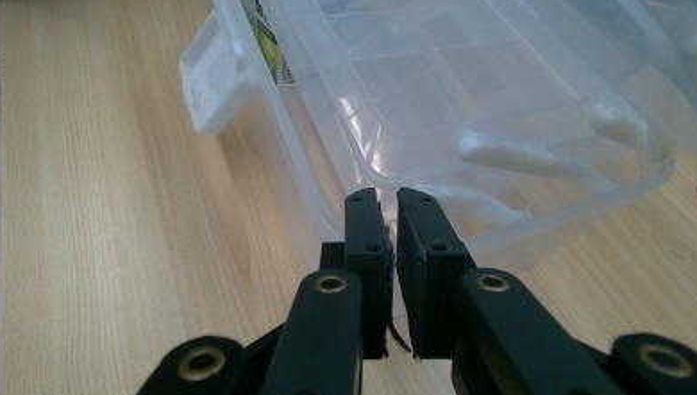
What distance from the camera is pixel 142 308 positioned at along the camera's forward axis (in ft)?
0.691

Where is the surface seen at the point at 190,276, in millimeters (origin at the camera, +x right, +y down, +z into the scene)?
(-90, 45, 224)

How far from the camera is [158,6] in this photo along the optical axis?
36.1 cm

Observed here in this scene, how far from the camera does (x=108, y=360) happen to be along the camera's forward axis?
19.5 cm

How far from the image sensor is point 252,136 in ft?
0.946

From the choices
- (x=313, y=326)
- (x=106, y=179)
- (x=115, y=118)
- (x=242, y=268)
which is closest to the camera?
(x=313, y=326)

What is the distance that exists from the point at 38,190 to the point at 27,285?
0.063 m

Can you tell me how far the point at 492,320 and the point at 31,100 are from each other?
34.4 cm

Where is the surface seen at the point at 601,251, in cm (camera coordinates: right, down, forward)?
(18.3, 3.9, 27.6)

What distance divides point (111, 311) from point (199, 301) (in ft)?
0.144

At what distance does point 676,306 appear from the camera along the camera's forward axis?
0.851ft

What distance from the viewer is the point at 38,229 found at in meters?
0.227

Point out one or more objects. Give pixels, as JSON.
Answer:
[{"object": "case", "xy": [476, 86]}]

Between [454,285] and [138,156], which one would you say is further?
[138,156]

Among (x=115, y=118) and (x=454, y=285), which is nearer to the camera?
(x=454, y=285)

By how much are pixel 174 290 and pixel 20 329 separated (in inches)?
2.84

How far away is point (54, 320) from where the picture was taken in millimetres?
201

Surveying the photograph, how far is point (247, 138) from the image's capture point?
0.286m
